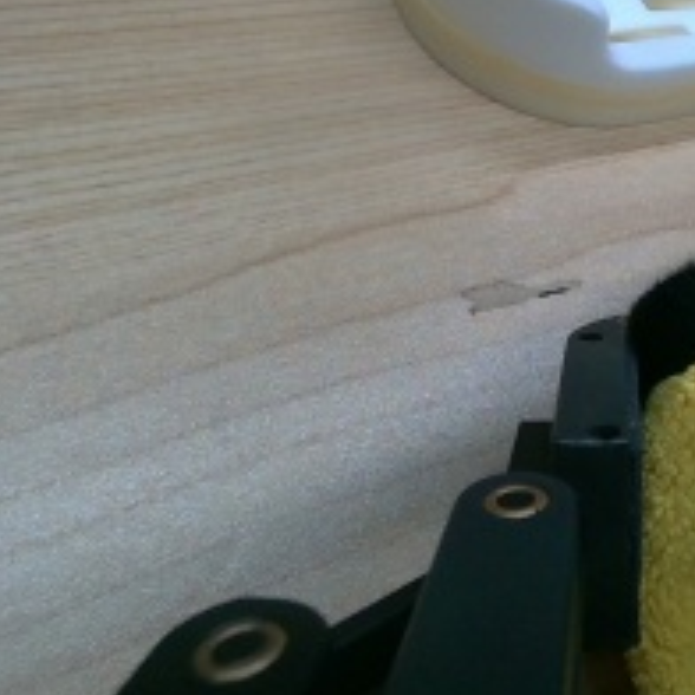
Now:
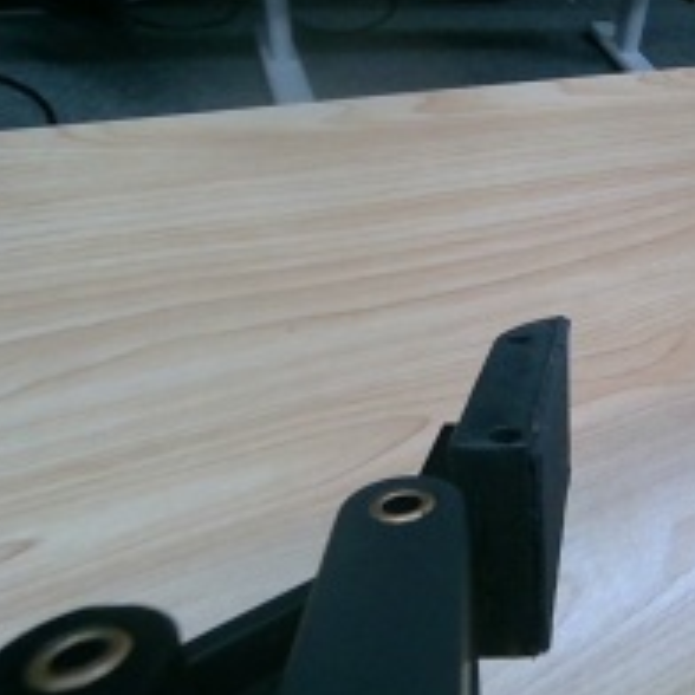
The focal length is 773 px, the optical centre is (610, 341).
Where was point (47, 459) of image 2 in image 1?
out of view
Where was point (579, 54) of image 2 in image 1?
out of view
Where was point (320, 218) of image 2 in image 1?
out of view
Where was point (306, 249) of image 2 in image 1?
out of view
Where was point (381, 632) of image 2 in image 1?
on the gripper
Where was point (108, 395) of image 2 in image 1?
out of view
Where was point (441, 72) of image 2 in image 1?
out of view
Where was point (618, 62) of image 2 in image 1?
out of view
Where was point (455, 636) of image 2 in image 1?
on the gripper
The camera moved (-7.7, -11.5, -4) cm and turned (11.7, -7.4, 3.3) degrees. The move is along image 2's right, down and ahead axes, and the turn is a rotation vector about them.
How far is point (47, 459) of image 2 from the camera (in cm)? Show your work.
Match in image 1: out of view, so can't triangulate
Depth by eye ≈ 19.9 cm
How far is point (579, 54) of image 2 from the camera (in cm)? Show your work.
Match in image 1: out of view, so can't triangulate
Depth by eye ≈ 173.7 cm
